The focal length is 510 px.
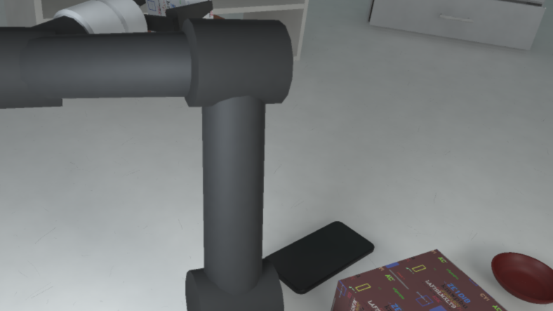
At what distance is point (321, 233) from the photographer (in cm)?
73.7

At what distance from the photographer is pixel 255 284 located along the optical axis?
0.463 m

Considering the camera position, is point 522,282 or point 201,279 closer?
point 201,279

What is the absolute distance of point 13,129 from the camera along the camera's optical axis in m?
0.897

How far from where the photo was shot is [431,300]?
57.4 centimetres

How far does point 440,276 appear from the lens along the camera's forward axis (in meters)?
0.612

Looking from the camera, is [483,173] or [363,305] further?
[483,173]

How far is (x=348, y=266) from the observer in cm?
69.0

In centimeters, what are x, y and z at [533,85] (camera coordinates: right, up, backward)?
(73.8, 20.1, -147.5)

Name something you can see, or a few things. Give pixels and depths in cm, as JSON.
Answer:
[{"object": "bowl", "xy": [528, 278], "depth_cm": 71.5}, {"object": "phone", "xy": [319, 256], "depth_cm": 69.2}]

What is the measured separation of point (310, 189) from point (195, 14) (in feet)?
1.262

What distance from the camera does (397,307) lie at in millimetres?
559

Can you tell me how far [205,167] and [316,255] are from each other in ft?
1.011

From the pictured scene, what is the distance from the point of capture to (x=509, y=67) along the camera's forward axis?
1595mm

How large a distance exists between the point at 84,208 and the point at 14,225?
0.093 meters

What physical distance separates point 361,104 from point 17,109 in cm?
73.1

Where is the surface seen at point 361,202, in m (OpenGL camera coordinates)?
(0.138, -0.077, -0.835)
